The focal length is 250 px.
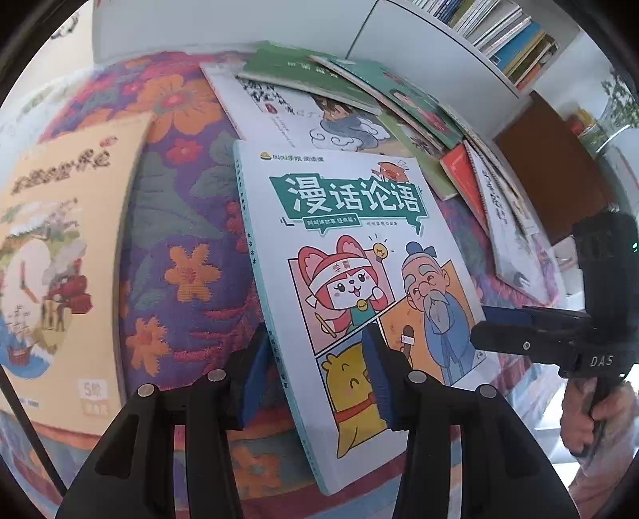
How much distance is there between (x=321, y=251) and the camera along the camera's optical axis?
5.58 inches

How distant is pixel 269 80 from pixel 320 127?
8.5cm

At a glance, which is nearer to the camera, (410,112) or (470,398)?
(470,398)

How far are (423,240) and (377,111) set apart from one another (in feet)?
0.565

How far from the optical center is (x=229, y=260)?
0.126 meters

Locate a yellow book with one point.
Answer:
[60, 248]

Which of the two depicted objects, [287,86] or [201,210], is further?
[287,86]

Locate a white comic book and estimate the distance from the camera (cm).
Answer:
(359, 255), 15.0 cm

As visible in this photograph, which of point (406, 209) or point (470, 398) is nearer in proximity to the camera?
point (470, 398)

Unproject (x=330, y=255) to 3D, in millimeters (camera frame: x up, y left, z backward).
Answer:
(6, -7, -143)

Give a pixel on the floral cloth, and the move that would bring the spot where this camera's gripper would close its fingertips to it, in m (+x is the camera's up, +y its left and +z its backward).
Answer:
[179,223], offset (0.059, 0.078, 0.007)

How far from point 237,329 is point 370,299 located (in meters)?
0.077

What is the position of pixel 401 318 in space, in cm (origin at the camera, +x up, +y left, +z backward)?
(-3.3, -5.2, -14.4)

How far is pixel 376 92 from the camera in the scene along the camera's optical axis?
0.261m

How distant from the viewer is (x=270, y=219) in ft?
0.448

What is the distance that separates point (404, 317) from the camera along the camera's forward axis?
0.145 meters

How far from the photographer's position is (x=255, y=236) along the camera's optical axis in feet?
0.419

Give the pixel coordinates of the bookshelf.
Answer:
(507,36)

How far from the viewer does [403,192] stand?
19.4 centimetres

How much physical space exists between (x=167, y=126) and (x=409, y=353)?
0.247 m

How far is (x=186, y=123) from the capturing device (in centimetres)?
15.6
